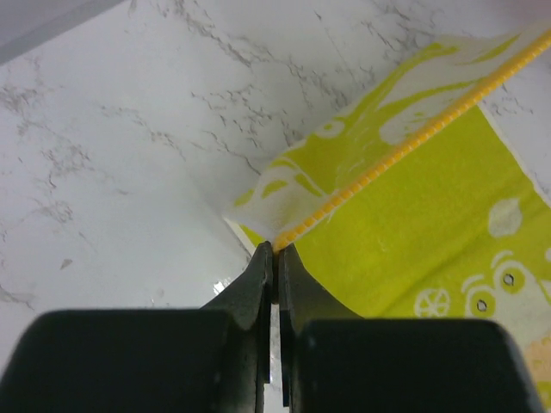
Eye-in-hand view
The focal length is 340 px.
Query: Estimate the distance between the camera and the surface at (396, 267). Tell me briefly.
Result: The surface at (396, 267) is at a depth of 294 mm.
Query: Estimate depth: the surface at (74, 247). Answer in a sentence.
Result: Seen from the camera, the surface at (74, 247) lies at a depth of 282 mm.
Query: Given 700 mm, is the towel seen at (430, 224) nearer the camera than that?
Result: Yes
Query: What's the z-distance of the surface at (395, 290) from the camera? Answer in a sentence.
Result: From where the picture was taken, the surface at (395, 290) is about 294 mm away.
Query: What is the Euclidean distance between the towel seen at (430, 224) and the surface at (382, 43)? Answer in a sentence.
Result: The distance of the towel seen at (430, 224) from the surface at (382, 43) is about 166 mm.
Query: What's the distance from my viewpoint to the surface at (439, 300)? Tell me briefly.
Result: The depth of the surface at (439, 300) is 296 mm.
